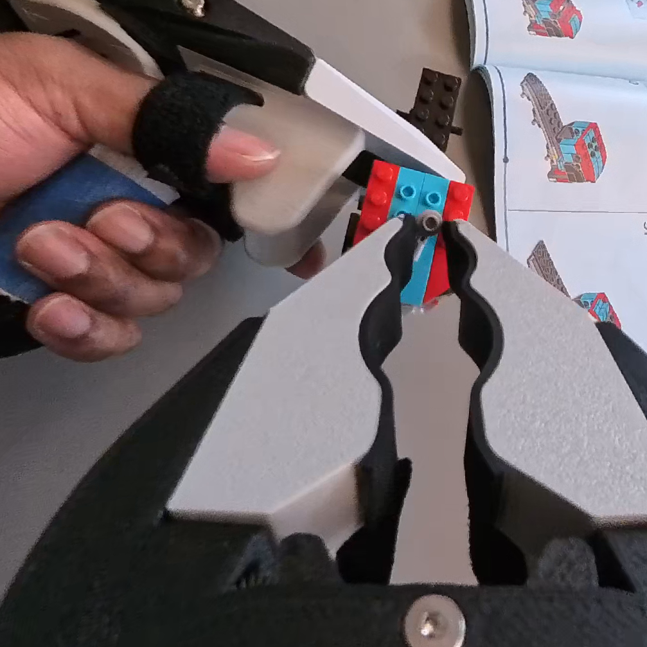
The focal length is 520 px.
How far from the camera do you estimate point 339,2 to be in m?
0.273

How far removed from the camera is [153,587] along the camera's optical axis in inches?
2.57

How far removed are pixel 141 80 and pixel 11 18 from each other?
0.192ft

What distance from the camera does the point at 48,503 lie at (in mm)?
228

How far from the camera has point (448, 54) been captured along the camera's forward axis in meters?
0.274

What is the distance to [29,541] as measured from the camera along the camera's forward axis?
0.225 meters

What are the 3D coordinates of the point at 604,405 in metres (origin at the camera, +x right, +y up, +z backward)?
(0.044, -0.012, -0.074)

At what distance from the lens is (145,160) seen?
167 millimetres

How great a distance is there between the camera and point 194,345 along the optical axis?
0.786 feet

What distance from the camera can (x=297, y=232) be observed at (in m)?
0.202

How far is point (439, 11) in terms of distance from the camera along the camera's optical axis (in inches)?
10.94

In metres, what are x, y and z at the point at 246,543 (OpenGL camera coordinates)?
(-0.008, -0.025, -0.068)

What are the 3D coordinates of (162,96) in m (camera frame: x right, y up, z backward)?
(-0.044, 0.067, -0.157)
